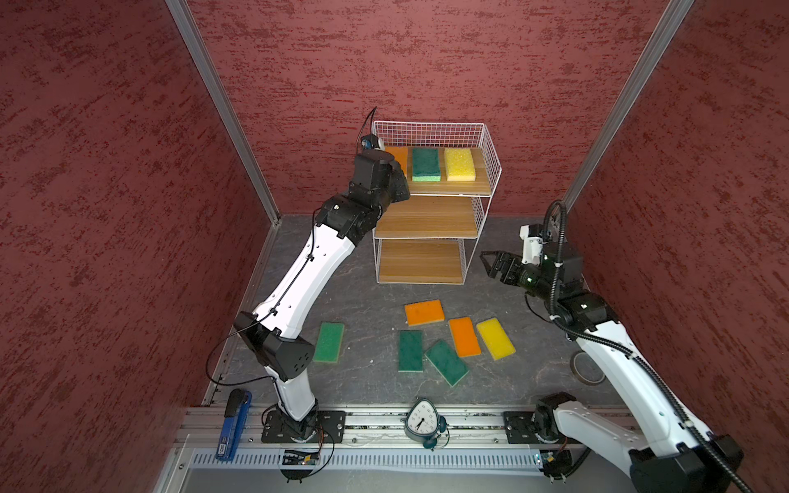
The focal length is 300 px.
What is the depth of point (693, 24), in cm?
69.4
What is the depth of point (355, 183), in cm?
52.2
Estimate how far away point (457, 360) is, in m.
0.86
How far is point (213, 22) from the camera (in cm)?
75.3
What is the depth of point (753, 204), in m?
0.57
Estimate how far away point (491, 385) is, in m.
0.83
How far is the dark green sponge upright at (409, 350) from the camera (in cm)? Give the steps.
Physical size ~ 12.5 cm
Endpoints: (409, 328), (409, 373)
Size in pixels = 373 - 328 = 45 px
Distance from the camera = focal length * physical size / size in pixels = 300 * 12.5 / 45 = 83.3 cm
